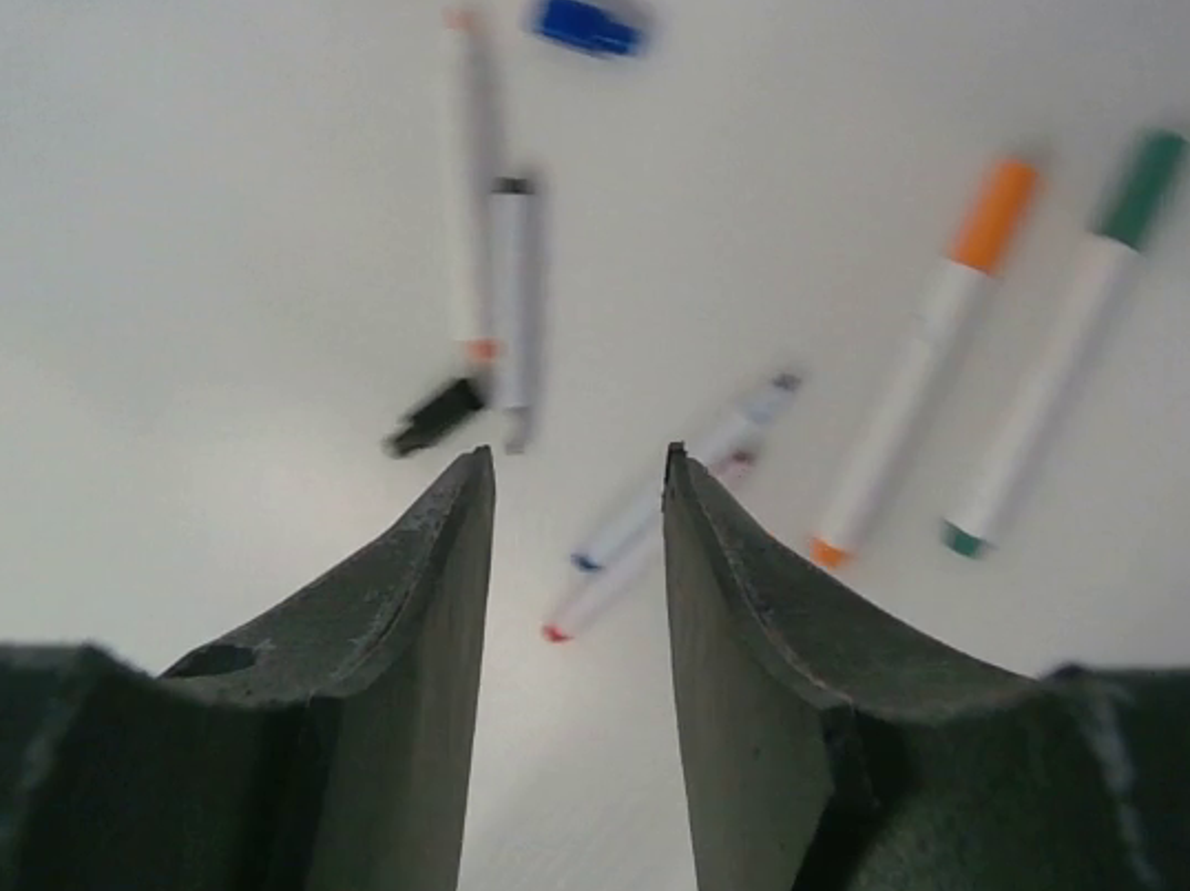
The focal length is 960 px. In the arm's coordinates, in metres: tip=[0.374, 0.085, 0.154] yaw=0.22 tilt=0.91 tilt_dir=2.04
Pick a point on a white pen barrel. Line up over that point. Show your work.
White pen barrel: at (1005, 469)
Going straight down, the gripper lands at: (720, 420)
Gap right in the picture ≈ 0.078 m
Gap up in the picture ≈ -0.011 m
Picture right, in the arm's axes = (cos(yaw), sin(yaw)) = (cos(0.22), sin(0.22)) = (0.976, 0.218)
Picture up, in the arm's axes = (-sin(yaw), cos(yaw)) = (-0.218, 0.976)
Move = gap right × picture right + gap up × picture up = 0.078 × (0.976, 0.218) + (-0.011) × (-0.218, 0.976) = (0.079, 0.006) m
Target = tip + move = (0.374, 0.085) + (0.079, 0.006) = (0.453, 0.091) m
Distance to move = √(0.079² + 0.006²) = 0.079 m
Lined up before the move (within 0.02 m)? 0.079 ≥ 0.02, so no
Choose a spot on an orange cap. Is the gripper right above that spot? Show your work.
Orange cap: at (998, 206)
Going straight down, the gripper lands at: (720, 420)
Gap right in the picture ≈ 0.076 m
Gap up in the picture ≈ 0.059 m
Picture right, in the arm's axes = (cos(yaw), sin(yaw)) = (cos(0.22), sin(0.22)) = (0.976, 0.218)
Picture up, in the arm's axes = (-sin(yaw), cos(yaw)) = (-0.218, 0.976)
Move = gap right × picture right + gap up × picture up = 0.076 × (0.976, 0.218) + 0.059 × (-0.218, 0.976) = (0.061, 0.074) m
Target = tip + move = (0.374, 0.085) + (0.061, 0.074) = (0.435, 0.159) m
Distance to move = √(0.061² + 0.074²) = 0.096 m
Lined up (within 0.02 m)? 0.096 ≥ 0.02, so no
